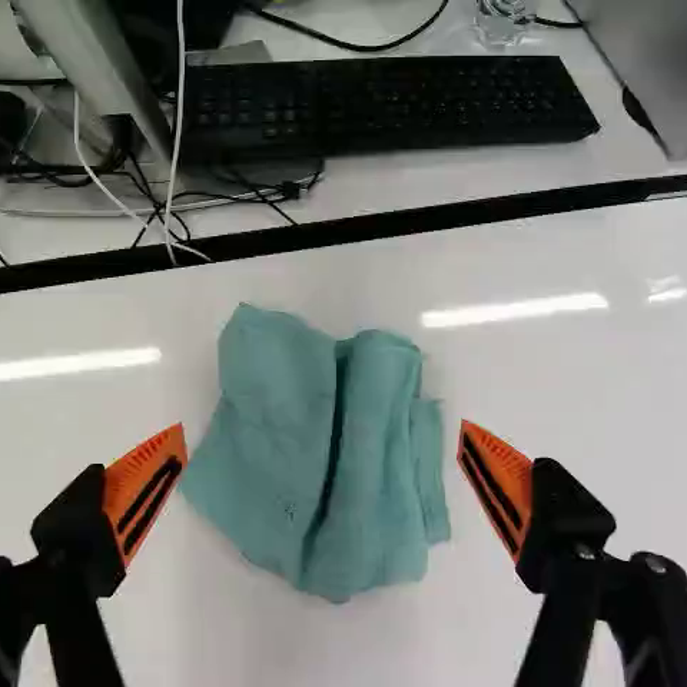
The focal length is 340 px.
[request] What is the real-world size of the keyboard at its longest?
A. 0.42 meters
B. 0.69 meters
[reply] A.
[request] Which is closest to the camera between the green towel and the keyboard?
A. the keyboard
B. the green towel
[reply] B.
